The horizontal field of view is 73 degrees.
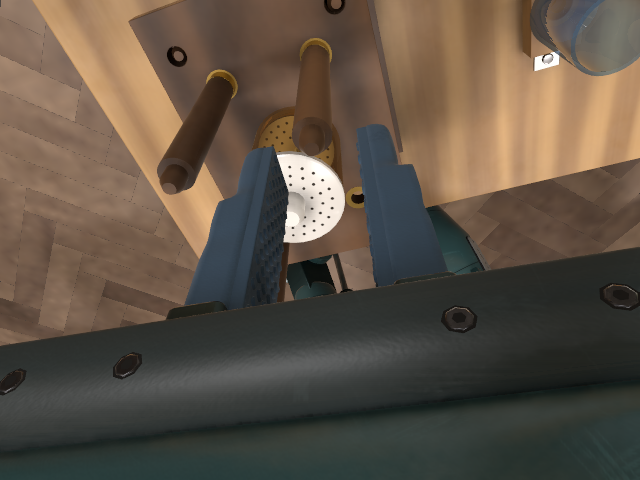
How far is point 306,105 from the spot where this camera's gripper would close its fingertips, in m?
0.036

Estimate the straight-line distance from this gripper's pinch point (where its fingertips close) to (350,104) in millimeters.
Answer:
133

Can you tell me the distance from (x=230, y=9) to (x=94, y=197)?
1.345 metres

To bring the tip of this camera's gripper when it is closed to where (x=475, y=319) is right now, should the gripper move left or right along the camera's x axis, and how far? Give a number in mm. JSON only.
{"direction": "right", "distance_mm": 21}

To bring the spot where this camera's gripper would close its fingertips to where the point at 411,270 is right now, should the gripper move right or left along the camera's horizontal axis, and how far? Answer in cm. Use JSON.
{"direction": "right", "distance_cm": 1.8}

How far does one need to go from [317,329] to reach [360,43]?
0.731 ft

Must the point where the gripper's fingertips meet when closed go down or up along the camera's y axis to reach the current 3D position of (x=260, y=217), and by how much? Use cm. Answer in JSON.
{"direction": "down", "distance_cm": 2.1}

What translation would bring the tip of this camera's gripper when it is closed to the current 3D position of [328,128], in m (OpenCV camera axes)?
(0.003, -0.016, 0.017)

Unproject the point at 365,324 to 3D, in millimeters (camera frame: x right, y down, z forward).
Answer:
(7, 12, 62)

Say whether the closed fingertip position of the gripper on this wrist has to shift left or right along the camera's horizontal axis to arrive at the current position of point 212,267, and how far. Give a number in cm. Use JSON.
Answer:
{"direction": "left", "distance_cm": 2.6}

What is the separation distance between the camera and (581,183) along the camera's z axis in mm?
1348

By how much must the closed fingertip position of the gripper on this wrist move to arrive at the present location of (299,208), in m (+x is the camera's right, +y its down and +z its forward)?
(-0.011, 0.011, 0.074)

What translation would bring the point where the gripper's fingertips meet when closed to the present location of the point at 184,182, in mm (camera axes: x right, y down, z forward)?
(-56, 4, 25)

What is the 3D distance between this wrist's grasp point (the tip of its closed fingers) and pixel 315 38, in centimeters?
12.8

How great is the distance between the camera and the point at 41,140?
1.265 meters

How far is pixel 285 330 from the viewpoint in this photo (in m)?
0.065

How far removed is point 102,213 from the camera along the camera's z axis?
4.704 feet

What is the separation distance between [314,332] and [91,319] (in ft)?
6.522

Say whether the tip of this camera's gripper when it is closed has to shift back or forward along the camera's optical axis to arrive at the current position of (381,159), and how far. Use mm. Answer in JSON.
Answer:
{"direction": "back", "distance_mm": 28}

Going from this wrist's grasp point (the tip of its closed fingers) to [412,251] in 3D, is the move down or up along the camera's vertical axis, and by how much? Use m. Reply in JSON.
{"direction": "down", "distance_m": 0.030}
